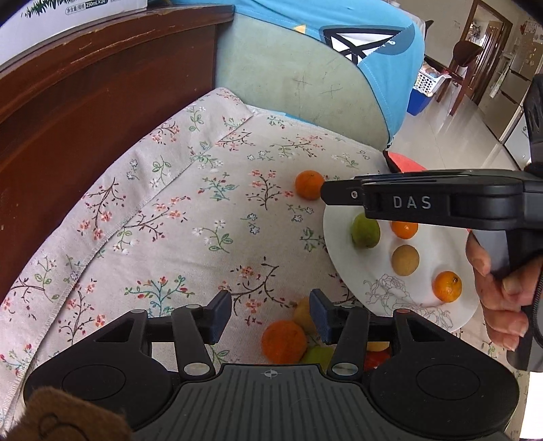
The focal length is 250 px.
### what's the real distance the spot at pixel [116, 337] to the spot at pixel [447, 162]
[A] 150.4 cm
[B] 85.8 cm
[A] 150.4 cm

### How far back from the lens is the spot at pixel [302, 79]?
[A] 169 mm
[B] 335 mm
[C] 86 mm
[B] 335 mm

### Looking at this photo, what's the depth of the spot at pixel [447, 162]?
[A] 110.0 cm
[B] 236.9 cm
[A] 110.0 cm

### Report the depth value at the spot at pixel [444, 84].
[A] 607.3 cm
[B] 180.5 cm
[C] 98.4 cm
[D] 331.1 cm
[B] 180.5 cm

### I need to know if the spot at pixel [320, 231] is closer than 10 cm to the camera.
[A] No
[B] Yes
[A] No

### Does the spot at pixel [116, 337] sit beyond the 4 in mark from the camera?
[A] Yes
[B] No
[B] No

